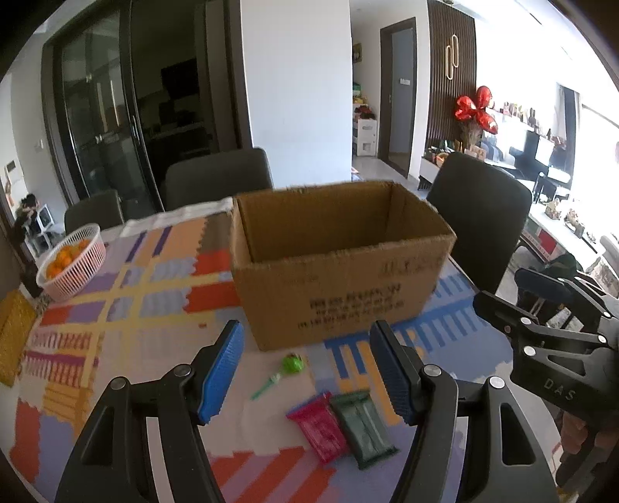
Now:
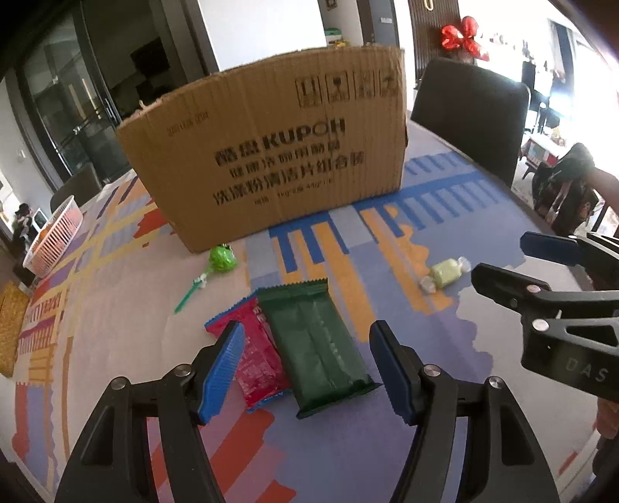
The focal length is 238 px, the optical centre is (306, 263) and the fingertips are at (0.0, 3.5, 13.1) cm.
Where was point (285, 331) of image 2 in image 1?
[350, 422]
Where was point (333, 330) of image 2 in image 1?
[375, 422]
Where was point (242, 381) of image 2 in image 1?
[320, 450]
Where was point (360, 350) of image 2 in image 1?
[389, 432]
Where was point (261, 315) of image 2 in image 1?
[331, 410]
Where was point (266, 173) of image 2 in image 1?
[339, 314]
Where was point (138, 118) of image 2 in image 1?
[262, 268]
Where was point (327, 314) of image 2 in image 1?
[372, 412]
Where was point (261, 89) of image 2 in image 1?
[359, 267]
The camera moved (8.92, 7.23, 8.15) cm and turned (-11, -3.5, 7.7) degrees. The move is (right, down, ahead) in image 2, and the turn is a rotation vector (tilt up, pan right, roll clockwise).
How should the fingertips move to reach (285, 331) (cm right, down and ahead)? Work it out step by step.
Same point in image 1: (350, 422)
Lens distortion: too large to triangulate
Depth ≈ 14.2 cm
Right of the camera ≈ -1.3 cm
Down from the camera ≈ 4.2 cm
From the fingertips = (right, down, depth) - fingertips = (-1.3, 4.2, 14.2) - (0.0, 3.5, 13.1) = (-1.3, 0.7, 1.1) cm
Would closing now pinch that exact spot? maybe
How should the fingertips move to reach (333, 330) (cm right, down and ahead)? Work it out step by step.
Same point in image 1: (375, 422)
Lens distortion: too large to triangulate
Depth ≈ 14.6 cm
Right of the camera ≈ 1.7 cm
Down from the camera ≈ 4.3 cm
From the fingertips = (right, down, depth) - fingertips = (1.7, 4.3, 14.6) - (0.0, 3.5, 13.1) = (1.7, 0.8, 1.5) cm
Would closing now pinch that exact spot? maybe
